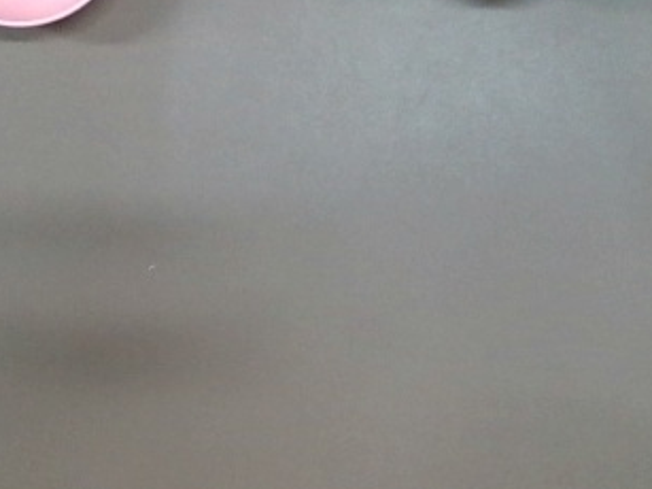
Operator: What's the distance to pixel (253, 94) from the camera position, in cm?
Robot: 53.6 cm
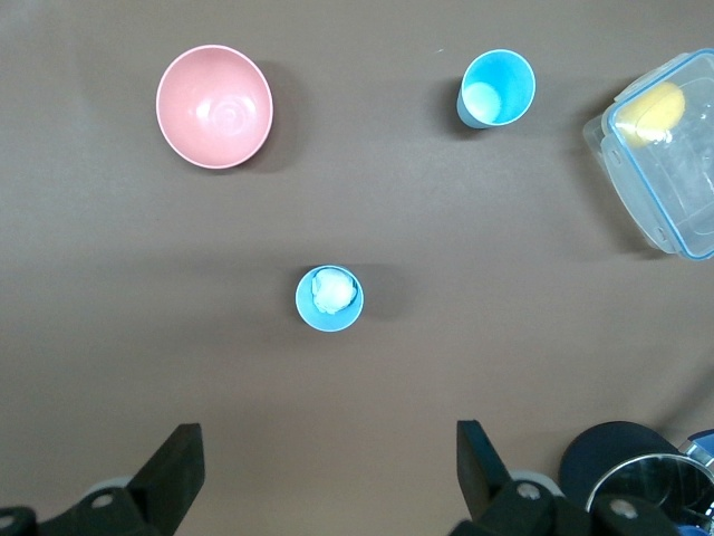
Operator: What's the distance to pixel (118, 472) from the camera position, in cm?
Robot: 62.2 cm
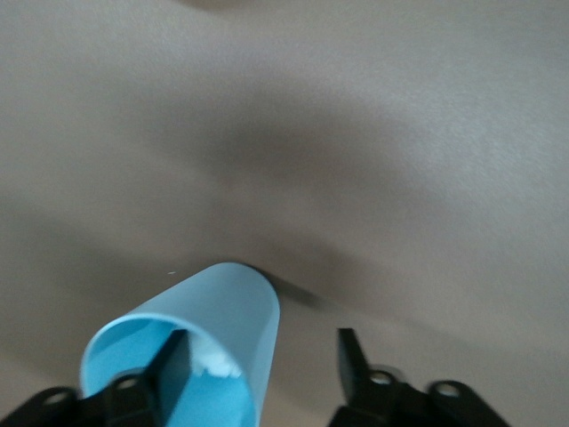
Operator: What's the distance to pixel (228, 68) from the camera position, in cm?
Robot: 17.9 cm
